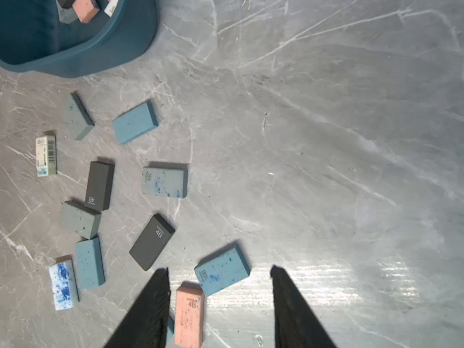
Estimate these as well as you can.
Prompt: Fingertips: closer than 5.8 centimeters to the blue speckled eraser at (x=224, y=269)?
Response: No.

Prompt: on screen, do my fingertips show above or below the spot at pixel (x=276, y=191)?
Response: The fingertips appear below the spot at pixel (x=276, y=191) in the picture.

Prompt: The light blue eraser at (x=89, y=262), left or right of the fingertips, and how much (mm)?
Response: The lateral move that lines the hand up with the light blue eraser at (x=89, y=262) is 137 millimeters left.

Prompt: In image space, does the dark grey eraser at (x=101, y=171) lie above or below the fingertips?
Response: In the camera image, the dark grey eraser at (x=101, y=171) is above the fingertips.

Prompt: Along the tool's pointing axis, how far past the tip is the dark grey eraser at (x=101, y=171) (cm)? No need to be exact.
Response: Moving straight along its axis, the tool tip reaches the level of the dark grey eraser at (x=101, y=171) after 15 centimeters.

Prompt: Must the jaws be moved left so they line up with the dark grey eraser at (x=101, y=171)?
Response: Yes.

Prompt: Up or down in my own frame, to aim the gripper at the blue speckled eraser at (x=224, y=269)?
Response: In the gripper's own frame, pointing straight at the blue speckled eraser at (x=224, y=269) requires the gripper to move down.

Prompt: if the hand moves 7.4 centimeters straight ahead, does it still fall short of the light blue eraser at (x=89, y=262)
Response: Yes.

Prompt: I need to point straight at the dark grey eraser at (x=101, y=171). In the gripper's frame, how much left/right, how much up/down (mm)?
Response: To line the gripper up with the dark grey eraser at (x=101, y=171) in its own frame, it should move 125 millimeters left and 54 millimeters down.

